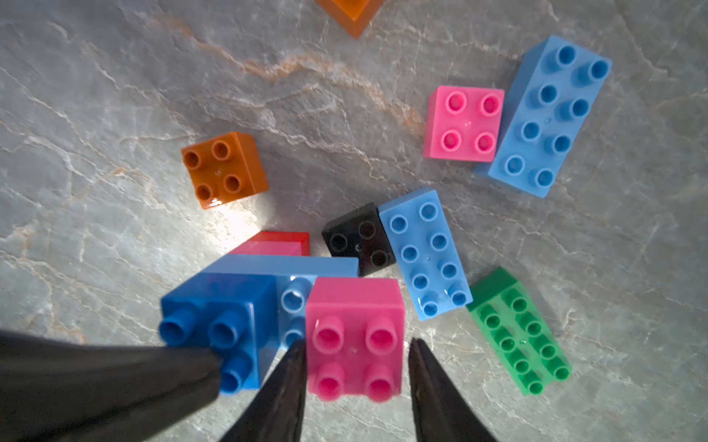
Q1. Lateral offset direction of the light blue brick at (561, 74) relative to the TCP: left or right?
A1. My answer: right.

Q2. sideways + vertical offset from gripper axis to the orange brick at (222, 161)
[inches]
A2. It's 2.8 inches left and 2.1 inches up in the gripper's frame.

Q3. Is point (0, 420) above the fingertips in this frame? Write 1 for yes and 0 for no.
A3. 0.

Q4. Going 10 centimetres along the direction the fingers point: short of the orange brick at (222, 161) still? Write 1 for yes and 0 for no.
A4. 0

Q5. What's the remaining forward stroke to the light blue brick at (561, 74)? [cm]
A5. Around 6.9 centimetres forward.

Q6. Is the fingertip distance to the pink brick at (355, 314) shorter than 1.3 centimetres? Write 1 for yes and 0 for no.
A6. 0

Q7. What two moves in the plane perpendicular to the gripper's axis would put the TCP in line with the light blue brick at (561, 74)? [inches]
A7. It's 3.7 inches right and 3.6 inches up.

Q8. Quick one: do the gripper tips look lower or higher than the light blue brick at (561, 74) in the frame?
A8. The gripper tips are lower in the frame.

